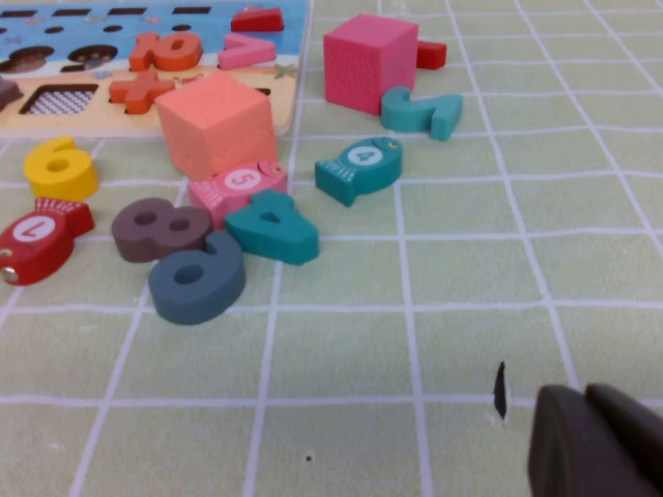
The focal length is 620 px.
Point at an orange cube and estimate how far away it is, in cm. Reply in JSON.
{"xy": [218, 126], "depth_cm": 26.0}
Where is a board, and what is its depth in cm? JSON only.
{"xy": [63, 51], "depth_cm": 40.0}
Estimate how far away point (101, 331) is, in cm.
22.4
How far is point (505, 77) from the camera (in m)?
0.37
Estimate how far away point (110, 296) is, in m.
0.24
